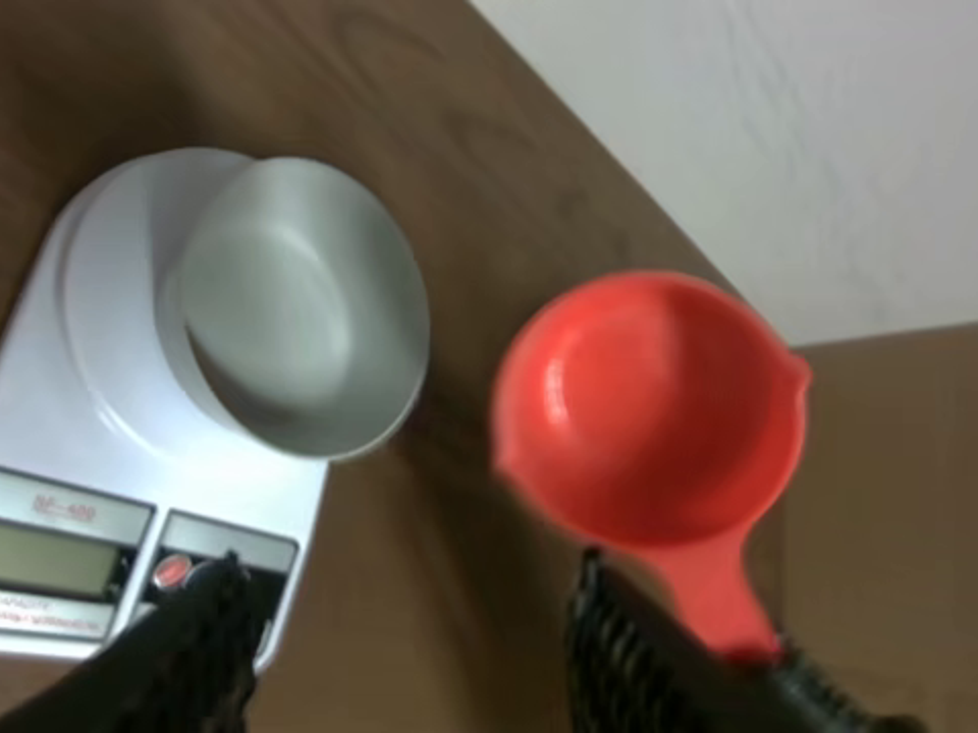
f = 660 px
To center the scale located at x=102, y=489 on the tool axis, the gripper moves 12.3 centimeters to the left and 8.4 centimeters down.
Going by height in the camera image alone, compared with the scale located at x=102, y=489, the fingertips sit lower.
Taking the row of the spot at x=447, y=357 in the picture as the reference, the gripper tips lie below it.
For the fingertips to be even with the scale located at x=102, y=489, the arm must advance 13.9 centimeters.
